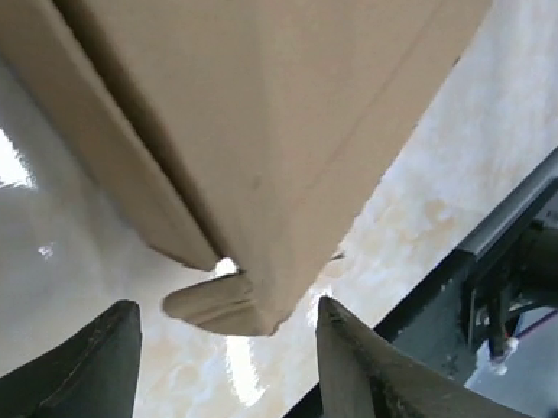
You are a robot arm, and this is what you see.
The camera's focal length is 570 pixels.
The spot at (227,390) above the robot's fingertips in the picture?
no
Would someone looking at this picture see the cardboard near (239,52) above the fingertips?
yes
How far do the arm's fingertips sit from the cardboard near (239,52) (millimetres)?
~65 millimetres
